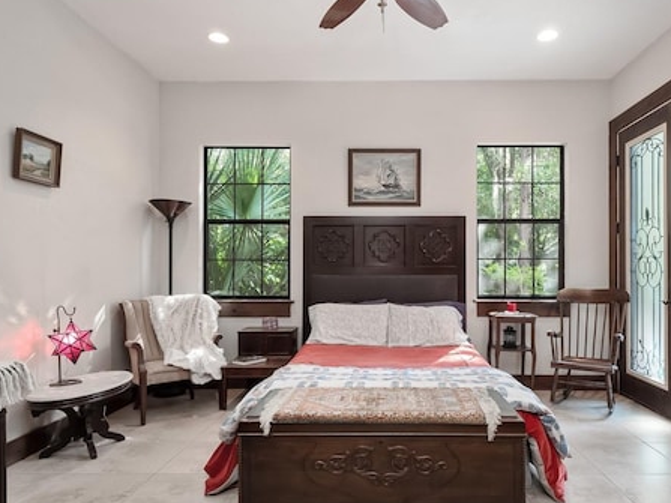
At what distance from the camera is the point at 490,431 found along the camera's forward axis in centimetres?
193

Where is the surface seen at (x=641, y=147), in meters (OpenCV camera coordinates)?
(2.78, -0.94, 4.13)

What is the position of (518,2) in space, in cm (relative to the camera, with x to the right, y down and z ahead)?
(131, -177, 336)

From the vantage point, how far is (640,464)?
9.05 ft

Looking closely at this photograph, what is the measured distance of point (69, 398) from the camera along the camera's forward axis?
3.15 metres

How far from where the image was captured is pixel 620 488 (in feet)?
8.07

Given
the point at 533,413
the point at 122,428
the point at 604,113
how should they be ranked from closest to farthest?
the point at 533,413, the point at 122,428, the point at 604,113

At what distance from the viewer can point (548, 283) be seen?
477 cm

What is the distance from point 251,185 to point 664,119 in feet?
12.7

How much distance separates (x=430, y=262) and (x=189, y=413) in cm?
260

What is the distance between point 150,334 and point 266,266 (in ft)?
4.22

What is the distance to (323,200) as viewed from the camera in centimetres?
500

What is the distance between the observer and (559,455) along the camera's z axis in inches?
94.9

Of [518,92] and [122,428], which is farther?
[518,92]

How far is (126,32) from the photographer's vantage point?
13.7 ft

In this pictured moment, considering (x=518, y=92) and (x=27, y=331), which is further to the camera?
(x=518, y=92)

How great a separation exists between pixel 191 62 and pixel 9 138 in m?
1.91

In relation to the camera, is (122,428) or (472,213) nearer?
(122,428)

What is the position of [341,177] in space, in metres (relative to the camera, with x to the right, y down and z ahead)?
(0.08, -0.75, 4.99)

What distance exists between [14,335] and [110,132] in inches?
75.0

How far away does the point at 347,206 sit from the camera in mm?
4982

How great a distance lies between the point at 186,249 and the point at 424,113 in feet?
9.21

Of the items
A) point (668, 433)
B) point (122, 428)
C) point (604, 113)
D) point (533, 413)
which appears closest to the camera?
point (533, 413)
